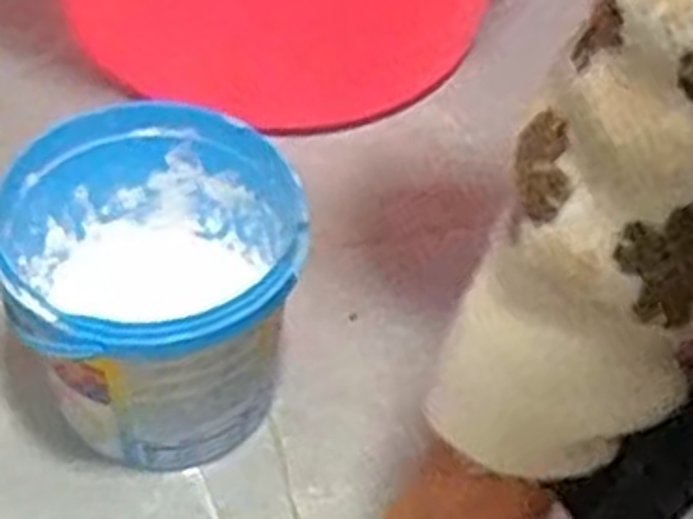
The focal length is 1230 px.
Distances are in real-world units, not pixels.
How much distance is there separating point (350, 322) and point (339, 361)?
0.027 metres

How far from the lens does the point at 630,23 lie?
1.022ft

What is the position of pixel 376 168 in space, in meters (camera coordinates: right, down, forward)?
(0.017, -0.052, 0.708)

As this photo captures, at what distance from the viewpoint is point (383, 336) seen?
2.067 feet

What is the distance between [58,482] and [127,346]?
12.2 centimetres

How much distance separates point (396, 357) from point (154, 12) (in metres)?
0.237

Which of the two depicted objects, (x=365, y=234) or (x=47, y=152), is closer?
(x=47, y=152)

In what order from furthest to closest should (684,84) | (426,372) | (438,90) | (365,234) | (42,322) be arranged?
(438,90)
(365,234)
(426,372)
(42,322)
(684,84)

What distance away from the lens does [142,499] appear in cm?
56.4

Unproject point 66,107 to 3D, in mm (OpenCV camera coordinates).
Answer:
(-167, -90, 732)

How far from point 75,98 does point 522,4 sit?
11.82 inches

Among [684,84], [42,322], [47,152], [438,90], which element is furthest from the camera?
[438,90]

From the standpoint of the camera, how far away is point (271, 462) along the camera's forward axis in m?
0.582

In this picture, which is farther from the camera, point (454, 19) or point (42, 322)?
point (454, 19)

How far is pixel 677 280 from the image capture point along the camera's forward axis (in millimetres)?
329

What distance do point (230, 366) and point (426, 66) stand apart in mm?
292

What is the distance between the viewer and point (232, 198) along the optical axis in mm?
582

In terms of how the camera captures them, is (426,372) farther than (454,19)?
No

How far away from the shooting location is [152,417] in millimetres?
537

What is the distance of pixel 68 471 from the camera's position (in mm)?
569

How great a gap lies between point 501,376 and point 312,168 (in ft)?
1.207

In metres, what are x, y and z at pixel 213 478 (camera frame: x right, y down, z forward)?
(-0.063, 0.104, 0.575)

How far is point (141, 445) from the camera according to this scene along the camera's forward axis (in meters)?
0.553
